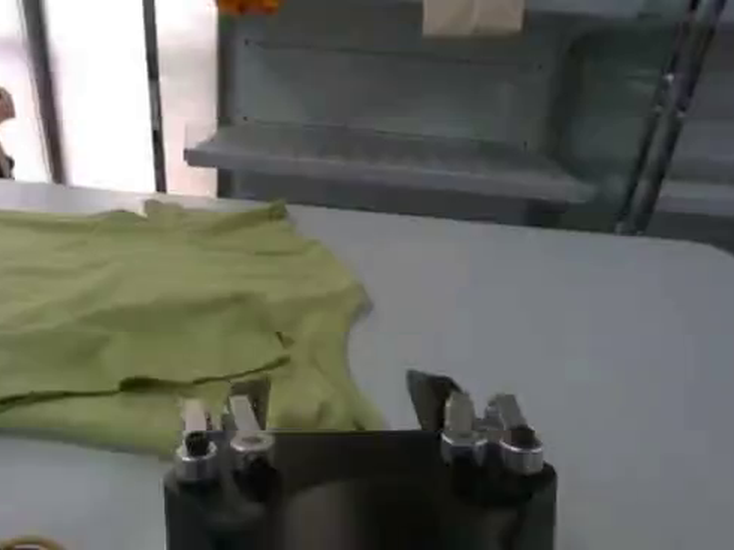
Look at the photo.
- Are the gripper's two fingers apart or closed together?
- Apart
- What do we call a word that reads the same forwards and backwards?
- It is called a palindrome.
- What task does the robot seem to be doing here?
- It seems to be folding or handling a garment on a table.
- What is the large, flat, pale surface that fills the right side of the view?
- A white tabletop
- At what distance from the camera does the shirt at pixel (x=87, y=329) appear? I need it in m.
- 0.30 m
